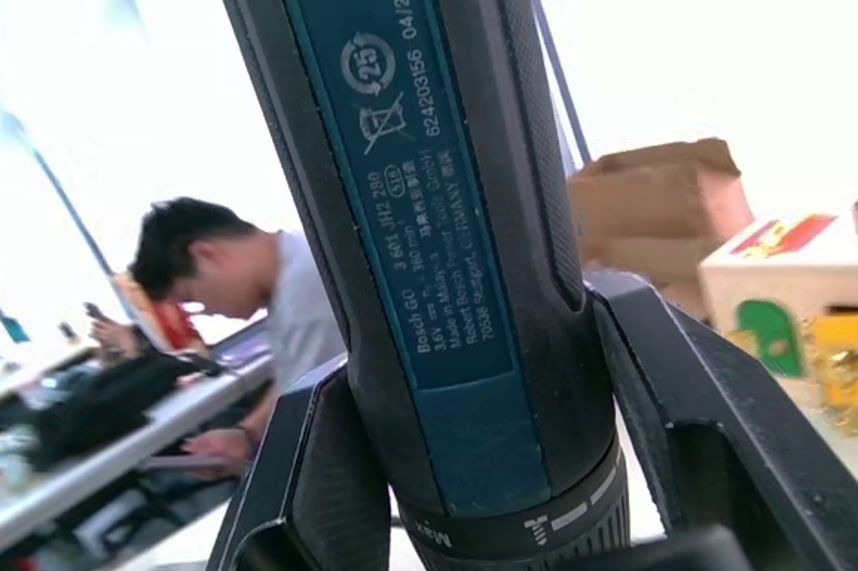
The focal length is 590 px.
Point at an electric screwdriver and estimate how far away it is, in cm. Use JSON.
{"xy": [394, 60], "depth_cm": 5.9}
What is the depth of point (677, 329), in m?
0.068
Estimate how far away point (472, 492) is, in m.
0.077
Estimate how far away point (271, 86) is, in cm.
6.2
